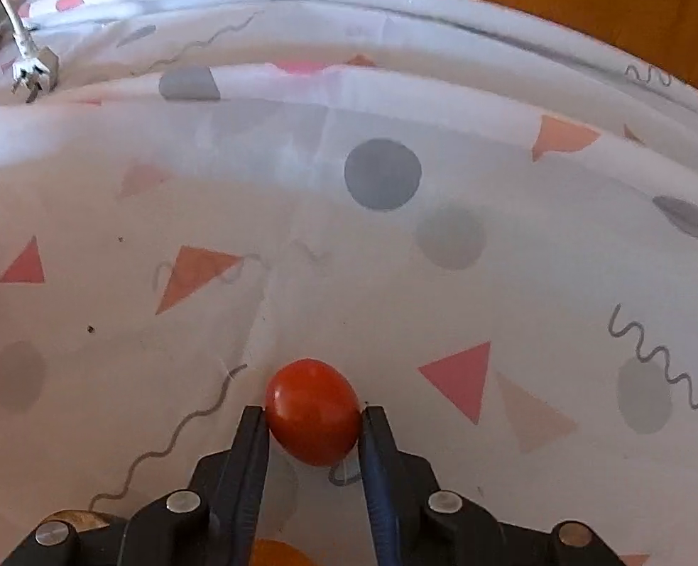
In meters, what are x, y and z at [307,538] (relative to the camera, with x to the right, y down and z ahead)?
(-0.011, 0.077, 0.115)

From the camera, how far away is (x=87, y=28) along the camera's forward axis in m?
0.264

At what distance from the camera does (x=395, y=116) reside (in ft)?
0.553

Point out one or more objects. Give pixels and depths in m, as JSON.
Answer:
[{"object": "patterned tablecloth", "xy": [464, 305], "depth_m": 0.153}, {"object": "tomato", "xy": [313, 422], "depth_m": 0.109}]

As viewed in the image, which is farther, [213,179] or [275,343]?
[213,179]

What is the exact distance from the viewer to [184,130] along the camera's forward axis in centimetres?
17.6

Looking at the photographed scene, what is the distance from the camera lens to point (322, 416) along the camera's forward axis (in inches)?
4.32

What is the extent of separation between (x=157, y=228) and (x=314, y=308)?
74 mm

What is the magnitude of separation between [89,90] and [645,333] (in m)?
0.279

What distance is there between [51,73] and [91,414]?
235 mm

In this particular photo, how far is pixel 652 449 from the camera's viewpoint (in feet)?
0.415

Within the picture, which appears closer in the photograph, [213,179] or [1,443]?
[1,443]

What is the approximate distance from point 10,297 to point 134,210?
2.72 inches

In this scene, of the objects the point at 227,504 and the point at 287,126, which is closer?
the point at 227,504

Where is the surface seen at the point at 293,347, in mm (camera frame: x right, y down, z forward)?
(-18, 22, 145)

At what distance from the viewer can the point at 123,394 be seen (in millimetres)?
133

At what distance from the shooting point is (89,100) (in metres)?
0.174

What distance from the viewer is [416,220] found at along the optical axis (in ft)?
0.548
